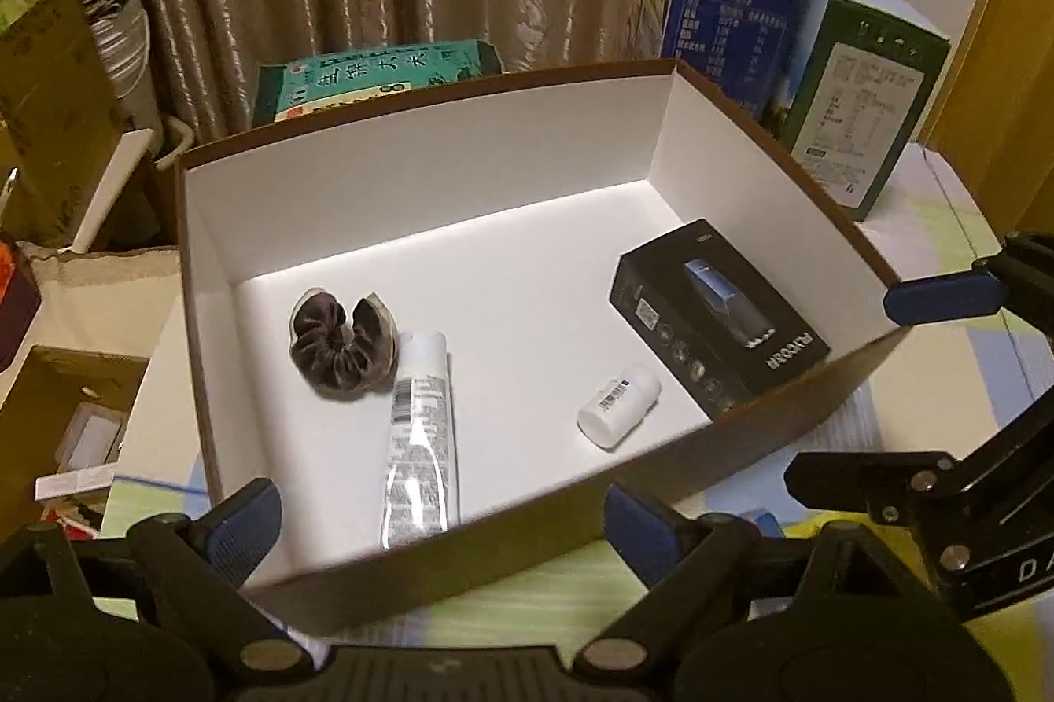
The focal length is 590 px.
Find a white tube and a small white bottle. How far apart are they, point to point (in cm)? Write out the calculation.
White tube: pixel (420, 479), depth ≈ 28.7 cm
Small white bottle: pixel (621, 401), depth ≈ 30.5 cm
Gap across the image ≈ 11.3 cm
Depth gap = 30.5 − 28.7 = 1.8 cm
Straight-line distance = √(gap across the image² + depth gap²) = √(11.3² + 1.8²) = 11.4 cm
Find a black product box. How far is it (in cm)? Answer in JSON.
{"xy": [700, 306], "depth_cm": 31.2}
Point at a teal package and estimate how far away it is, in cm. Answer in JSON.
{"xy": [341, 79], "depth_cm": 45.5}
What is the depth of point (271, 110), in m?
0.452
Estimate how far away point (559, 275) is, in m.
0.382
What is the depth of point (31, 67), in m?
0.705
